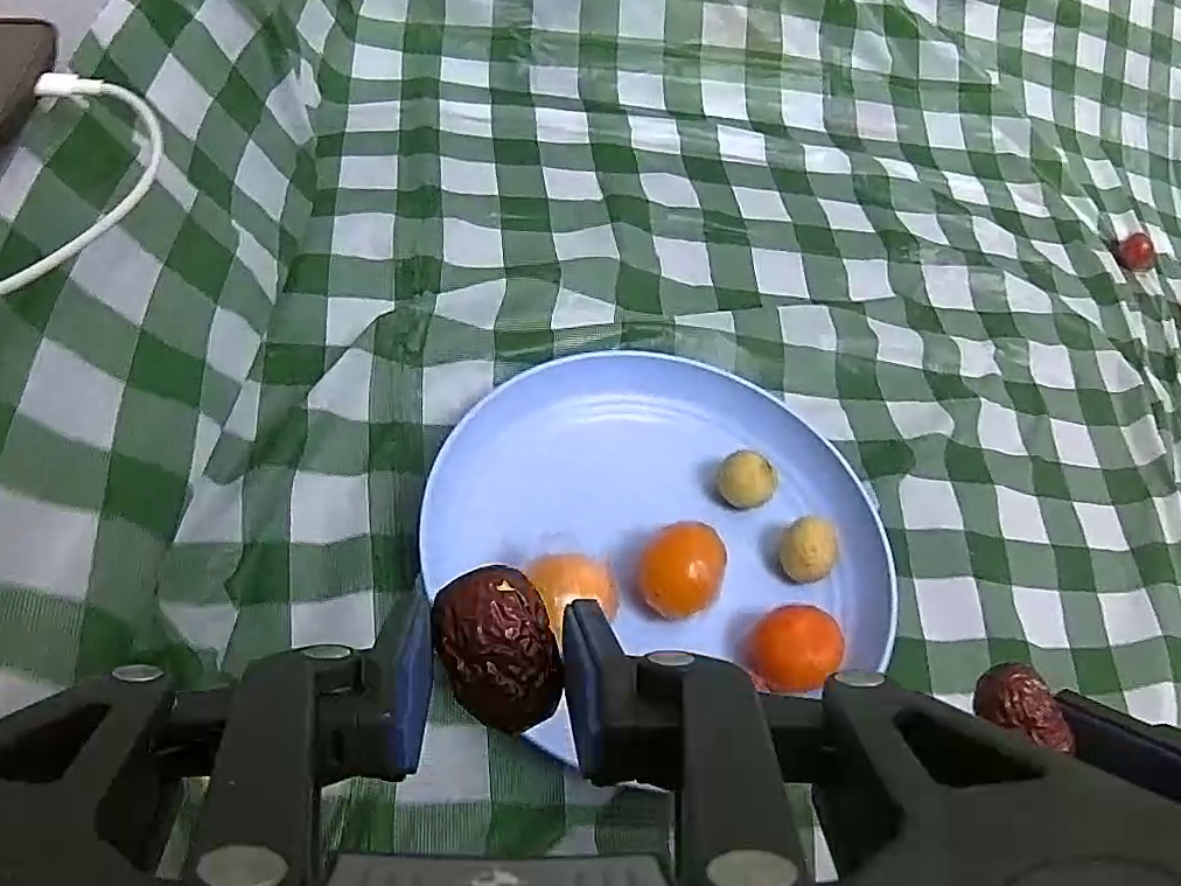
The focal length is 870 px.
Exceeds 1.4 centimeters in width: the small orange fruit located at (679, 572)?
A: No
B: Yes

B

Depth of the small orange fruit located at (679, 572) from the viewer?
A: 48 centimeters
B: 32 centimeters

B

